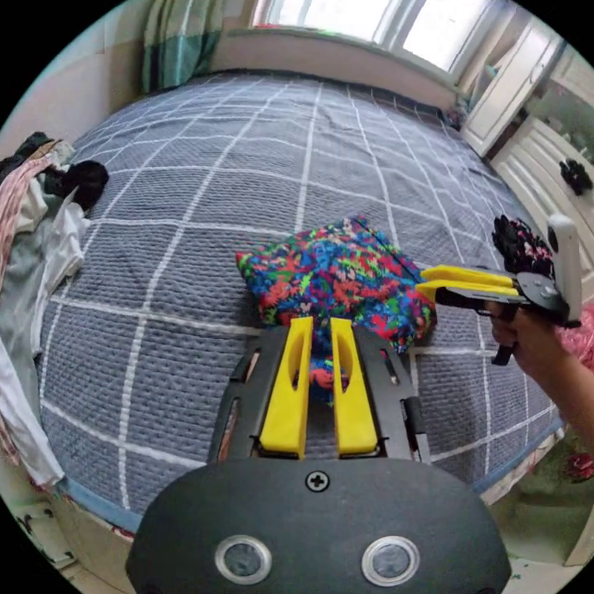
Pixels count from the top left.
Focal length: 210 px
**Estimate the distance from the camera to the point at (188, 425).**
6.7 inches.

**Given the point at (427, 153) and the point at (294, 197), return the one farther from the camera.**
The point at (427, 153).

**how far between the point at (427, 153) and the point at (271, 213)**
29.1 inches.

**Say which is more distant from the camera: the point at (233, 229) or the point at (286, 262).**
The point at (233, 229).

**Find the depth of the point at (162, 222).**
10.8 inches.

